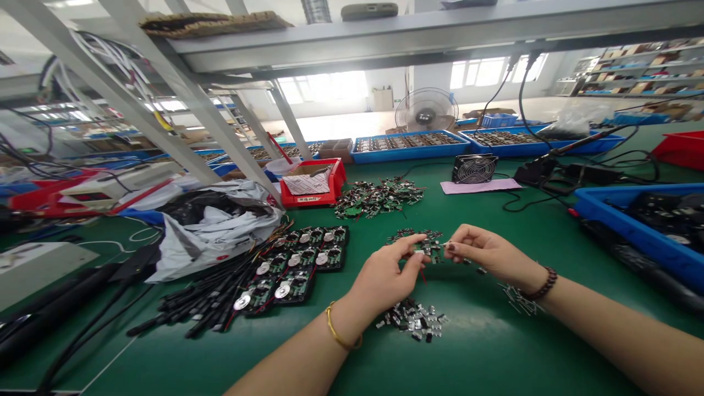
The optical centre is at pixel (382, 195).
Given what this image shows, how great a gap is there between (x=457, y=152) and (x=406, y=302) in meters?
0.82

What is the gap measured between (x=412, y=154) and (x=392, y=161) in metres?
0.11

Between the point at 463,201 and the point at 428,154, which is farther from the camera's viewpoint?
the point at 428,154

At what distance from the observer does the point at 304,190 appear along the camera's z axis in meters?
0.53

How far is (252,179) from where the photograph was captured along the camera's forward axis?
44.4cm

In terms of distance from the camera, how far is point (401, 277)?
0.22 meters

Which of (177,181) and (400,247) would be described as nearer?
(400,247)

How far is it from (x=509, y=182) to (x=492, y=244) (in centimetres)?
44.4

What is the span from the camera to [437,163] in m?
0.81

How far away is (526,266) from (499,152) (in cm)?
74.3

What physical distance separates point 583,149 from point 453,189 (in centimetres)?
39.1

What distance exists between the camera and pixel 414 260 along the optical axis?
9.74 inches

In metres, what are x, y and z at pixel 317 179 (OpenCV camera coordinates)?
(-0.185, -0.059, 0.505)

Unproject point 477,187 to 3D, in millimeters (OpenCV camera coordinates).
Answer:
(301, -30, 566)

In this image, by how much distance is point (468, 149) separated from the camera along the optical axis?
847mm

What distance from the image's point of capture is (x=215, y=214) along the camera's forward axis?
1.344 feet

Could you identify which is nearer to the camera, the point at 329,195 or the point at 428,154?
the point at 329,195

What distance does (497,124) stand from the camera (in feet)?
10.24

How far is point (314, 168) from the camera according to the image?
617 millimetres

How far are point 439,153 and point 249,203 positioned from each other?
2.519ft

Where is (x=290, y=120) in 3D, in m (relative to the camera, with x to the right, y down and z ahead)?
(-0.328, -0.349, 0.627)

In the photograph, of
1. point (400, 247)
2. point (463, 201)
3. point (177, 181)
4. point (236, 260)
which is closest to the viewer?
point (400, 247)

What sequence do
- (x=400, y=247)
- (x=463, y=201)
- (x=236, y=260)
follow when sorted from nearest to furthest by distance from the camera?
(x=400, y=247)
(x=236, y=260)
(x=463, y=201)
